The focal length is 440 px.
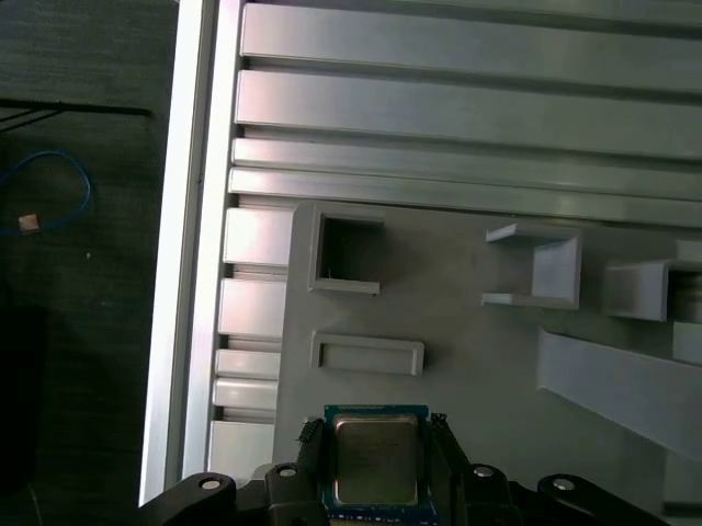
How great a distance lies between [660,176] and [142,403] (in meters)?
1.157

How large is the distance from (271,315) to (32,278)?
1.133 m

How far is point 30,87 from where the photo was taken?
1.108 meters

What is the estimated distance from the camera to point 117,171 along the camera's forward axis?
1.105m

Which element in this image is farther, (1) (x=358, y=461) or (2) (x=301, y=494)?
(1) (x=358, y=461)

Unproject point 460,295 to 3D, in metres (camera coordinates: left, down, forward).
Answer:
(-0.061, 0.015, 0.241)

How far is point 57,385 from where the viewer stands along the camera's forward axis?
1.074m

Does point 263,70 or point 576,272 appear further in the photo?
point 263,70

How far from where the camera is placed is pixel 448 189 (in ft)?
0.816

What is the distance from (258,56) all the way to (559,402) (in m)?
0.261

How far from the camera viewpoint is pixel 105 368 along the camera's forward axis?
1.080 metres

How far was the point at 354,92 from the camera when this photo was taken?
249 mm

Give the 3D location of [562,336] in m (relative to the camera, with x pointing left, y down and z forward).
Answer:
(-0.109, 0.035, 0.223)

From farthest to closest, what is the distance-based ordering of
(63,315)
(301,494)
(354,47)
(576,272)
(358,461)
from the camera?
(63,315) → (354,47) → (576,272) → (358,461) → (301,494)

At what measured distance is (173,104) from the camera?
0.808ft

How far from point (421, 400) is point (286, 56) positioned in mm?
210

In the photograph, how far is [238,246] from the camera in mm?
245

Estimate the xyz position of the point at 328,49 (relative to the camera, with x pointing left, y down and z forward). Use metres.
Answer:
(0.013, -0.127, 0.249)

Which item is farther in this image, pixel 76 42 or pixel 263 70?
pixel 76 42

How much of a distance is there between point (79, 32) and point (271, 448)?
4.286ft

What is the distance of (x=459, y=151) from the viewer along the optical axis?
251 millimetres

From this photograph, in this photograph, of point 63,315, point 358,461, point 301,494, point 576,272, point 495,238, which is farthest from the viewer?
point 63,315

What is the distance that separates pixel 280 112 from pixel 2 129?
45.53 inches
